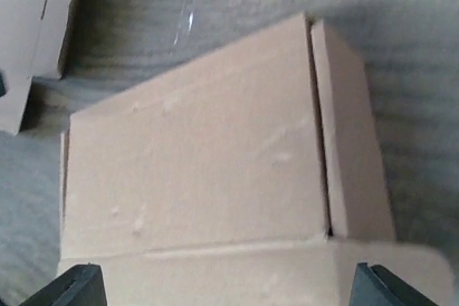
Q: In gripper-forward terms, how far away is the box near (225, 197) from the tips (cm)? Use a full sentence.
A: Ignoring sideways offset, the box near (225, 197) is ahead of the fingertips along the gripper's pointing direction by 8.6 centimeters.
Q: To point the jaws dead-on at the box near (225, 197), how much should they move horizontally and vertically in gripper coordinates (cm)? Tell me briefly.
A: Shift 0.1 centimeters left and 3.2 centimeters down.
